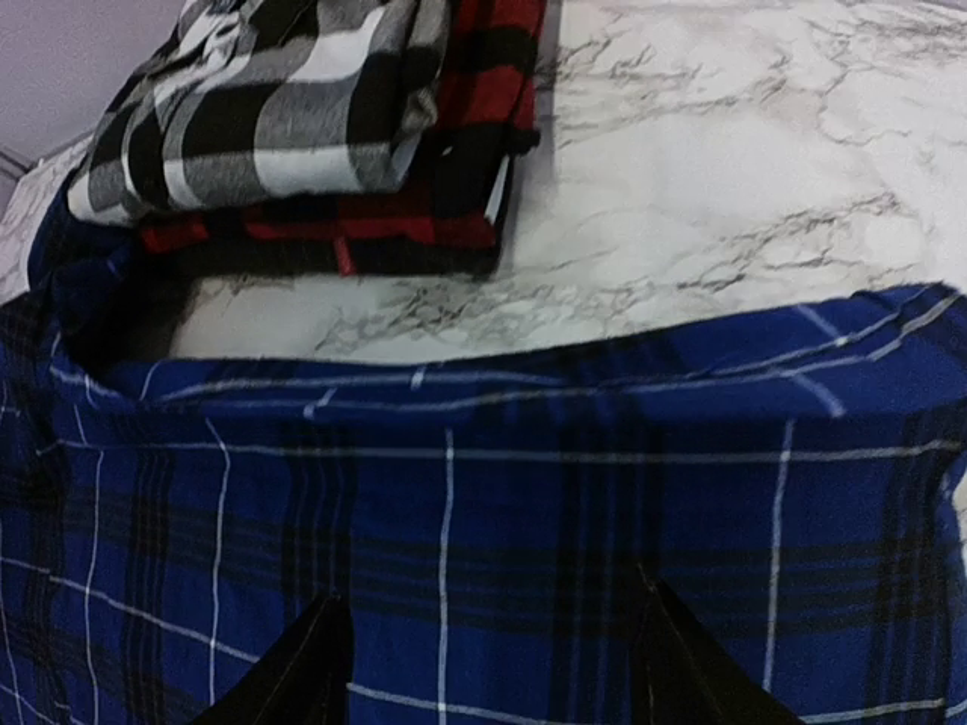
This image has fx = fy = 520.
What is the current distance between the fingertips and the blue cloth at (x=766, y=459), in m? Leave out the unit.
0.128

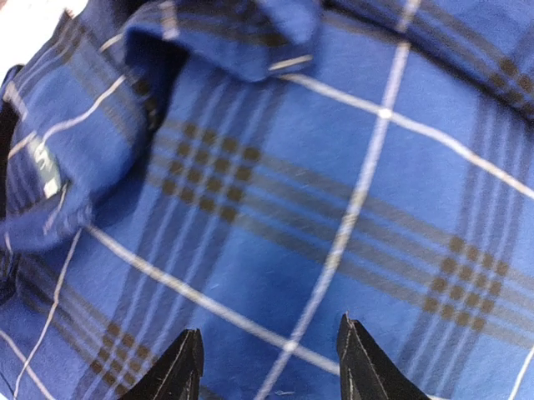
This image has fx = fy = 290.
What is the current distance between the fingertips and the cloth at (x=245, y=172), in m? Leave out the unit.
0.068

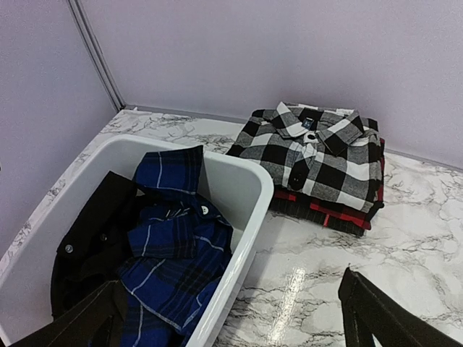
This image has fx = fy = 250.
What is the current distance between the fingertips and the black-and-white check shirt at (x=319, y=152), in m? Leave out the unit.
0.325

